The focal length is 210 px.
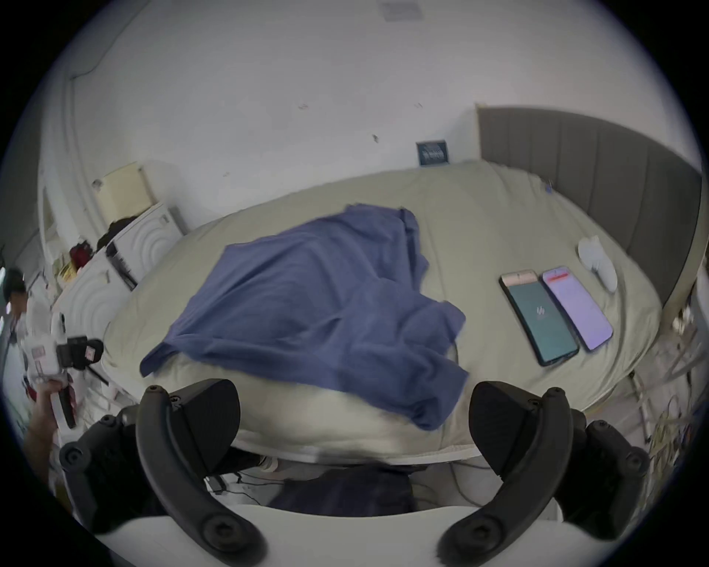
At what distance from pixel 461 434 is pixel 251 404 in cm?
27.1

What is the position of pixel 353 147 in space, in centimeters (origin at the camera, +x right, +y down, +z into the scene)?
(-0.6, -77.1, 102.3)

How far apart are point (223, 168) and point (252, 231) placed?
0.829m

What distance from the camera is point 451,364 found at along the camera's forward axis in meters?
0.212

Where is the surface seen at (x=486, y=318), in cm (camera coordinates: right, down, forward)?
(18.9, 5.0, 26.0)

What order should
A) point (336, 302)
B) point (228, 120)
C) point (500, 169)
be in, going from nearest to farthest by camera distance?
1. point (336, 302)
2. point (500, 169)
3. point (228, 120)

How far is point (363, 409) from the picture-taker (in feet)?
0.710

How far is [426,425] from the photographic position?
18.3 cm

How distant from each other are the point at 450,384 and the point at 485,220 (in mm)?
405

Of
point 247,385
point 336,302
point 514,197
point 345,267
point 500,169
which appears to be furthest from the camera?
point 500,169

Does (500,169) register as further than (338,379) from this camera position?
Yes

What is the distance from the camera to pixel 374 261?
0.400m

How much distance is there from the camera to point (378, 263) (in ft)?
1.288

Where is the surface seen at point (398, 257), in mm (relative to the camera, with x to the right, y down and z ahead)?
(82, -50, 382)

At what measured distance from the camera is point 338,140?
100.1cm

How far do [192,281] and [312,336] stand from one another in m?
0.552

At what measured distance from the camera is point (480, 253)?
35.6 centimetres

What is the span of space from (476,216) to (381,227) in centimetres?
24.9

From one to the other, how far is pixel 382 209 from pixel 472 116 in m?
1.016

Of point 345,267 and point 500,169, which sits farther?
point 500,169

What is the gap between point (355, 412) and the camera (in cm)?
21.6

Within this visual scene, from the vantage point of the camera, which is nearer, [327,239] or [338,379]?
[338,379]

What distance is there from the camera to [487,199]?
1.622ft
